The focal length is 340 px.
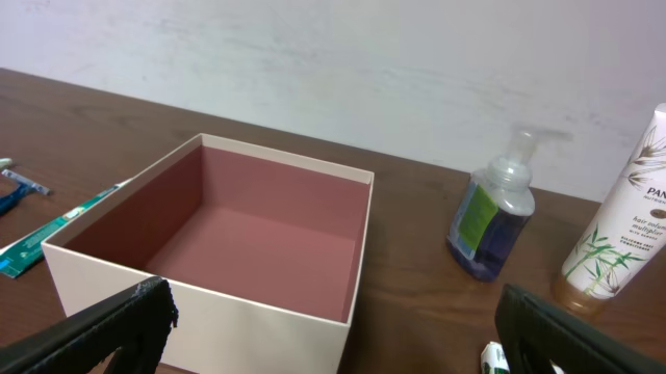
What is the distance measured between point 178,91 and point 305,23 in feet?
0.910

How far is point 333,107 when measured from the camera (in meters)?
0.591

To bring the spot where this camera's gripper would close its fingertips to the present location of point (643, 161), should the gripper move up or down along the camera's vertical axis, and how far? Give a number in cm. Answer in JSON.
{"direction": "up", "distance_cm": 5.5}

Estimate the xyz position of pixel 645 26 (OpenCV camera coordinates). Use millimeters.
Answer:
(434, -219, 462)

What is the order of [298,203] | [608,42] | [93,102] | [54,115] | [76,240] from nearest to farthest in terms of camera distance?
[76,240]
[298,203]
[608,42]
[54,115]
[93,102]

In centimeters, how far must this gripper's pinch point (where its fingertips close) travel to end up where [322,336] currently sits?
10.1

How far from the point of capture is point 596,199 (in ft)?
1.936

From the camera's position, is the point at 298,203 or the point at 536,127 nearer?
the point at 298,203

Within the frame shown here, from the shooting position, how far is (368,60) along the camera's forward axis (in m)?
0.543

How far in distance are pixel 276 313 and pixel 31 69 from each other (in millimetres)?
807

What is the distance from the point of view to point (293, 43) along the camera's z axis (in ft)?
1.802

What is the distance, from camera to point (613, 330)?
33.2cm

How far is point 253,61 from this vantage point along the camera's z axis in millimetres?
578

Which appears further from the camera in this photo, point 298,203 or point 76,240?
point 298,203

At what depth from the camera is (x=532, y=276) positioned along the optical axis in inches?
15.06

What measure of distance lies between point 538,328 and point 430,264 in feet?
1.020

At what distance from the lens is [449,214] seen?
47.0cm

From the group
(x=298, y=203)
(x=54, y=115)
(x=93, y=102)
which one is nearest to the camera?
(x=298, y=203)

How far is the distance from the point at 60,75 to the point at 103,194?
1.586ft

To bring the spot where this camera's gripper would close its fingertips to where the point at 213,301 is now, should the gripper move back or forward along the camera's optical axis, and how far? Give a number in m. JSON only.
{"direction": "forward", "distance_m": 0.091}

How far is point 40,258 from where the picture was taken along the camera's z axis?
290 mm

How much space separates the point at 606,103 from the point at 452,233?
35.5 centimetres

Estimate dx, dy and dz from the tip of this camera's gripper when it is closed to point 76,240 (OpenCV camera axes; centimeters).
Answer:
(-16.8, 0.2, 12.8)

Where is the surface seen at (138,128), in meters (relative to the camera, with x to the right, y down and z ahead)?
(-0.308, -0.093, 0.541)

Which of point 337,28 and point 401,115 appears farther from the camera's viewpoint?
point 401,115

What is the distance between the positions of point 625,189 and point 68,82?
894mm

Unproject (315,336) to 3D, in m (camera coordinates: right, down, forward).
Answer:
(-0.008, 0.083, 0.184)
